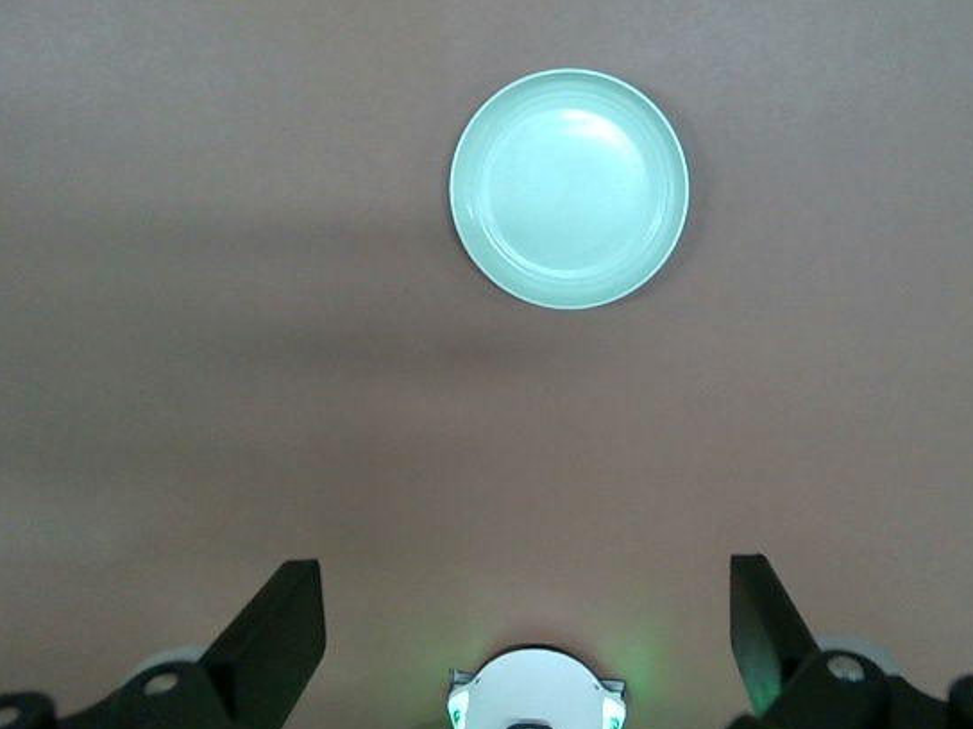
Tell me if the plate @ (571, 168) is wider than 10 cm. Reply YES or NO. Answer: YES
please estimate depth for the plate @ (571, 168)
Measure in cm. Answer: That's 59.2 cm.
